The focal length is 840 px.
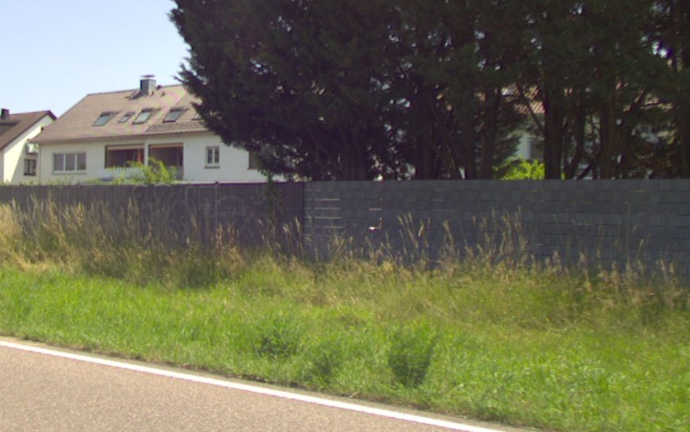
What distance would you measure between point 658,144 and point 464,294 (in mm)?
12641

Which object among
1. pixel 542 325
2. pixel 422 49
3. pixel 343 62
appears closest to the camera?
pixel 542 325

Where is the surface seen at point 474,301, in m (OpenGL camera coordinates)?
(1.41, -0.93, -10.10)

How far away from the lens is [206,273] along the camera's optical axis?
39.0 ft

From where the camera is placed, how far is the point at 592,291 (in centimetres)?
979

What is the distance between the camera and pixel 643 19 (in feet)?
42.7

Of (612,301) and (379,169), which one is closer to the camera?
(612,301)

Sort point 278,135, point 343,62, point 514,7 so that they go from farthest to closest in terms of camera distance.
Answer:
point 278,135 > point 343,62 > point 514,7

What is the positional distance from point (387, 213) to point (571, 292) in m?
8.77

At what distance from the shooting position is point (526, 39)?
13540mm

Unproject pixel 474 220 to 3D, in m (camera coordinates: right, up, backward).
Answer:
(2.45, -0.07, -17.47)

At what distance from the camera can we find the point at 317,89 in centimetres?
1619

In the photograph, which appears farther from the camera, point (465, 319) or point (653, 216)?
point (653, 216)

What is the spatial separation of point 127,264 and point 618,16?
9.36 meters

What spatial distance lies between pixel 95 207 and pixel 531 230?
1177 centimetres

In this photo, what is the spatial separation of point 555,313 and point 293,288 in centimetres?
317

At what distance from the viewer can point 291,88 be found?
17.6 meters

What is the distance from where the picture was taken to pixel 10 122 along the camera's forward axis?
74.5 metres

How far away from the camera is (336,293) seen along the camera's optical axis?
10898mm

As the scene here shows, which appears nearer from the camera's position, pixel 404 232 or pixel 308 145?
pixel 404 232

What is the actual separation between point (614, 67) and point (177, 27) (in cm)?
940

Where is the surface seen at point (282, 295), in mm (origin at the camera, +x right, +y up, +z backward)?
(-820, -1009, -11009)

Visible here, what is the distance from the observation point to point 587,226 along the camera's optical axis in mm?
16563
